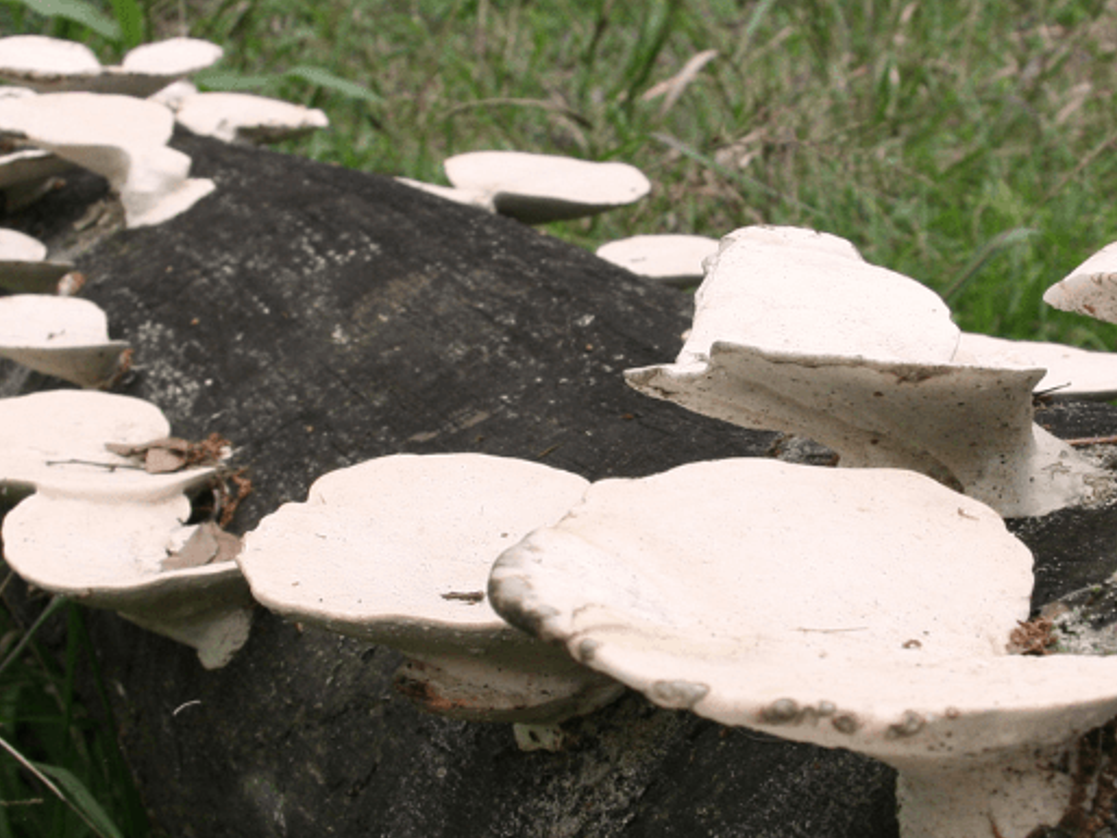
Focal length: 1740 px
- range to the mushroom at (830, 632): 13.1 inches
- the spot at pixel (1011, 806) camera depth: 13.0 inches
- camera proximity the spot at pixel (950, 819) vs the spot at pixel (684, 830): the spot at pixel (950, 819)
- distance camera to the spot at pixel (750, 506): 14.6 inches
